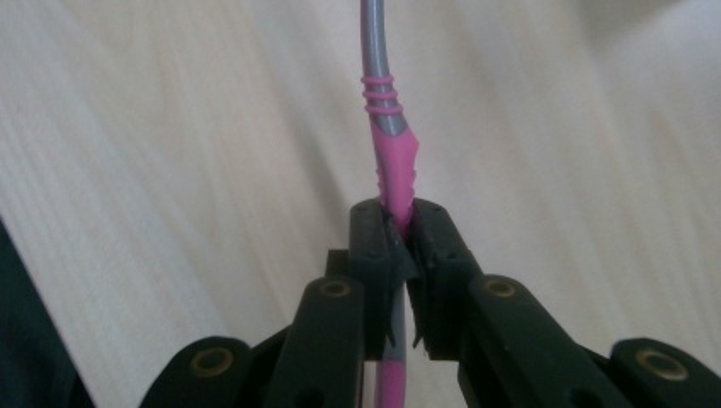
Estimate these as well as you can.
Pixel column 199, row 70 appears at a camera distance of 14.1 cm.
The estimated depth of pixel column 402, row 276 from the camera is 8.3 cm.
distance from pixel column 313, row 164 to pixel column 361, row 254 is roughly 7.7 cm
